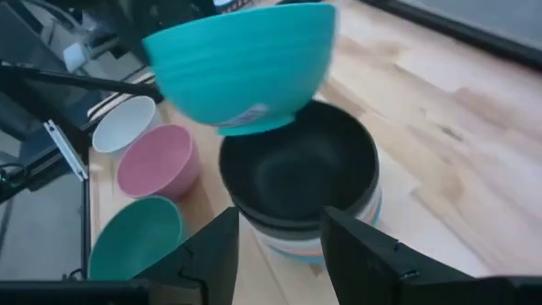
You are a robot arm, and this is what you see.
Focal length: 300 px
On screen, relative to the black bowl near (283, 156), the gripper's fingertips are lower.
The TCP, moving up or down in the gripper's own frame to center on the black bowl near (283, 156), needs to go 5.2 centimeters down.
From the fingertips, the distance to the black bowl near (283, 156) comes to 22.8 centimeters.
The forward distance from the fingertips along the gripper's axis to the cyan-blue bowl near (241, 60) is 8.5 centimeters.
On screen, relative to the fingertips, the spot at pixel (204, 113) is higher.
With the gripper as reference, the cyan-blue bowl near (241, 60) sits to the left.
